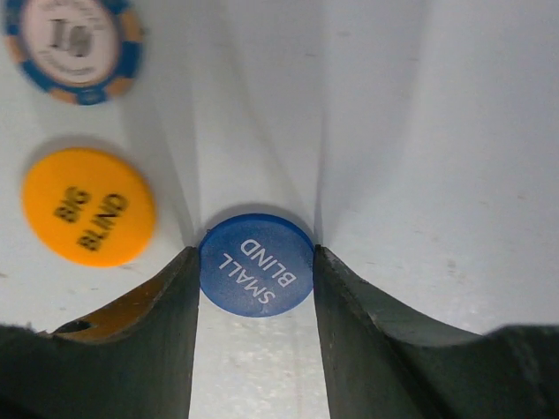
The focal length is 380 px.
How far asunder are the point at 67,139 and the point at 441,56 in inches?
4.90

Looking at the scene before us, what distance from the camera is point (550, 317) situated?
0.172 meters

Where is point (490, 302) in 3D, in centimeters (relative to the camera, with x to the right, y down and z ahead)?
(9.0, 4.0, 16.7)

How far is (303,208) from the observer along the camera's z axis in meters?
0.142

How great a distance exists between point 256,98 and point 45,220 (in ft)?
0.298

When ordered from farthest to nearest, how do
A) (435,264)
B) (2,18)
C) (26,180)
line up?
(435,264)
(26,180)
(2,18)

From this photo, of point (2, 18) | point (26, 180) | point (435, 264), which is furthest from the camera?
point (435, 264)

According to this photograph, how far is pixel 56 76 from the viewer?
115 mm

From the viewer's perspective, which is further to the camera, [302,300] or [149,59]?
[302,300]

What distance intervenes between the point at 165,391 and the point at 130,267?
8.2 centimetres

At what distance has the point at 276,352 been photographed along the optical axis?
0.579 feet

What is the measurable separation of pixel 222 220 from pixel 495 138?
0.100 metres

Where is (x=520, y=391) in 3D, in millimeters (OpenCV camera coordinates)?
(22, 17, 36)

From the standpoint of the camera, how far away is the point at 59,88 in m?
0.116

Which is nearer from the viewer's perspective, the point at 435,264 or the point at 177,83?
the point at 177,83

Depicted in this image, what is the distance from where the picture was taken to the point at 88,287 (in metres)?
0.155

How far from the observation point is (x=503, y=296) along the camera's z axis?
16.5 cm

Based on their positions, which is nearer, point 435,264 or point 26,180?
point 26,180

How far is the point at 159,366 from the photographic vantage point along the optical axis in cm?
7.5

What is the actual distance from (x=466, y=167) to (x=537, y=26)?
46 mm

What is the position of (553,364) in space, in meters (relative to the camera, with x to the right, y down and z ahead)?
(0.023, 0.013, 0.033)

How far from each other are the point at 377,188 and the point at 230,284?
67 millimetres

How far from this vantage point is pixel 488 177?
139 millimetres
